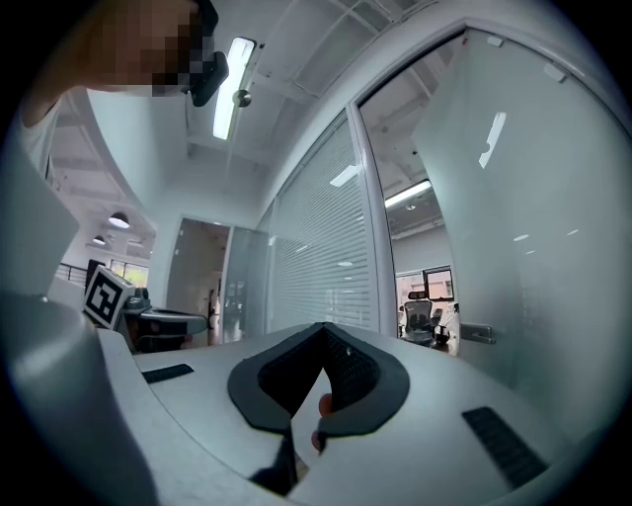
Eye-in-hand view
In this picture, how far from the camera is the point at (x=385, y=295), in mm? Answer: That's 387 mm.
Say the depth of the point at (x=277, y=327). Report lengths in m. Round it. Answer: Roughly 1.00 m.
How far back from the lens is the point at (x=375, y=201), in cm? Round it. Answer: 47 cm, roughly.
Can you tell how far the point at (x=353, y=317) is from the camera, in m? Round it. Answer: It's about 0.48 m away.
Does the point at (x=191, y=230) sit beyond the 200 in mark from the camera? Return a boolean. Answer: False
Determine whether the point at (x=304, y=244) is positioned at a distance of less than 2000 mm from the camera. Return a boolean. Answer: True
